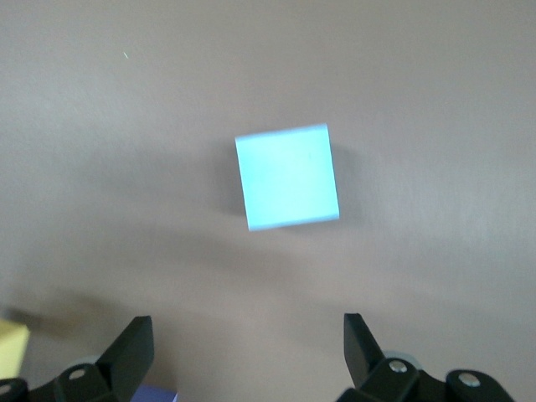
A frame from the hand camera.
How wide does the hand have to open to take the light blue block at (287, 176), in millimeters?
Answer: 59
